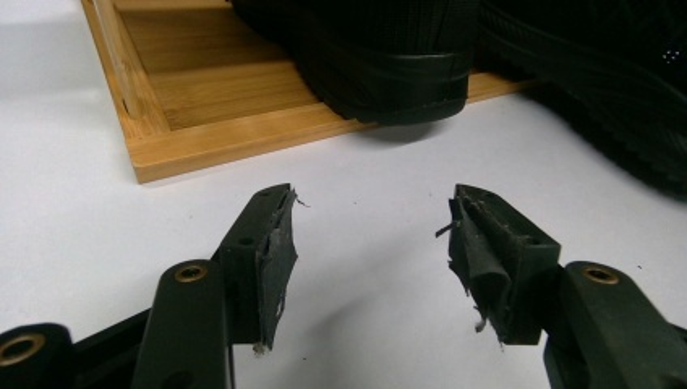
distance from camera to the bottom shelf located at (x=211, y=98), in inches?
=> Somewhere near 7.8 inches.
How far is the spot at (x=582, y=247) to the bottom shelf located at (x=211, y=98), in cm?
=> Around 21.3 centimeters, point to point.
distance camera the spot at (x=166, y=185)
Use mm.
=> Depth: 157 millimeters.
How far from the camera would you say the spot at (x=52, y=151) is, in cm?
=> Its depth is about 15.8 centimeters.
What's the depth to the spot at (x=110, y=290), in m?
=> 0.122 meters.
